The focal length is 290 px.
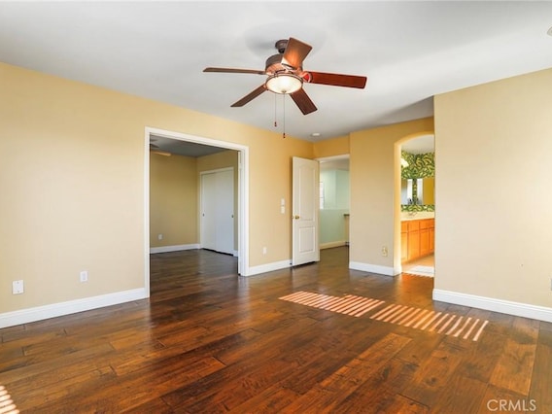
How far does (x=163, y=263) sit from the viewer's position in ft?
19.0

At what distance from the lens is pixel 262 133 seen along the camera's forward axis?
5.13m

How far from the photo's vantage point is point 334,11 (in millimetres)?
1986

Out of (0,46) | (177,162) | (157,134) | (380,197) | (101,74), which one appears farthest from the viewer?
(177,162)

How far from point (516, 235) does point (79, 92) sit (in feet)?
16.3

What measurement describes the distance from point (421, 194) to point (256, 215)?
181 inches

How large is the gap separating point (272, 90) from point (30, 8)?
1769 millimetres

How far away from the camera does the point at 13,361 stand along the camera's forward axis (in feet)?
7.11

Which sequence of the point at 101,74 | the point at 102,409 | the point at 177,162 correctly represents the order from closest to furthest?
the point at 102,409 < the point at 101,74 < the point at 177,162

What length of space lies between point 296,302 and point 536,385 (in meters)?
2.16

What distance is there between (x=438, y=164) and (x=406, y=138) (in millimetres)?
1341

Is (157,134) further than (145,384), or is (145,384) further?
(157,134)

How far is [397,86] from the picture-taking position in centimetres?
322

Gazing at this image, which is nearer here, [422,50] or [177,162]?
[422,50]

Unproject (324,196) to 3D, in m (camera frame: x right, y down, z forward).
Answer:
(1.41, -0.30, 8.42)

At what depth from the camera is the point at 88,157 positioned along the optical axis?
10.7ft

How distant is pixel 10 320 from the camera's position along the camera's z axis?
2.77 m

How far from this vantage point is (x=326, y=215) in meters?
8.20

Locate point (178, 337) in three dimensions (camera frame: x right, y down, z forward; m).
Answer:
(-0.86, 1.16, 2.55)

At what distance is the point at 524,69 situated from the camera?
9.41 ft

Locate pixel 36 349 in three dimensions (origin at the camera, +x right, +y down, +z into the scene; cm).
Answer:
(-195, 116, 235)

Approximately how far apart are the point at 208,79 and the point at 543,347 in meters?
3.89

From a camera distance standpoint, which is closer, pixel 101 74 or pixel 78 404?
pixel 78 404
